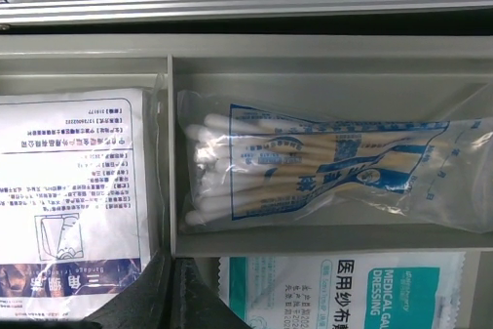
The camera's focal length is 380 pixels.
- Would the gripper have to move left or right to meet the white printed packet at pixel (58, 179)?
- Left.
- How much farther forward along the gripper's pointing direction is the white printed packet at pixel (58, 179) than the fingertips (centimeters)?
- ~1.3 centimeters.
